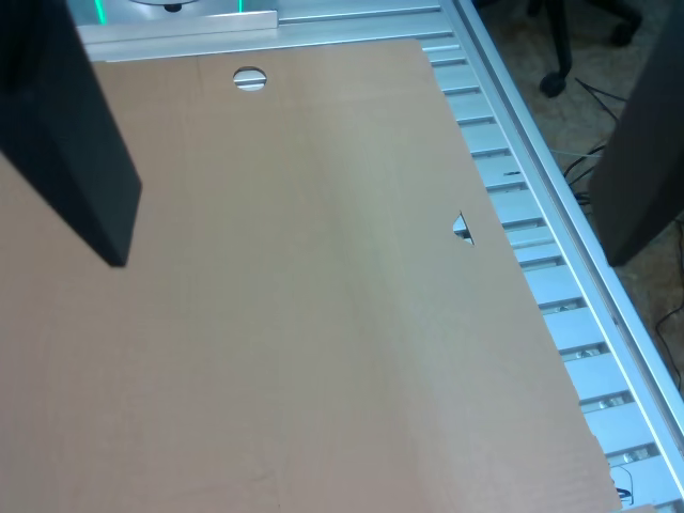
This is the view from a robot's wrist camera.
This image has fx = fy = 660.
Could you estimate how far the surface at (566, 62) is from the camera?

~179.4 centimetres

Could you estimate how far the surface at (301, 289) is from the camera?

~50.7 centimetres

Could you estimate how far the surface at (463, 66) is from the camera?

~66.7 centimetres

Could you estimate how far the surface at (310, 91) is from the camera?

~62.3 centimetres

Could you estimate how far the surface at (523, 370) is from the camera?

~49.0 centimetres

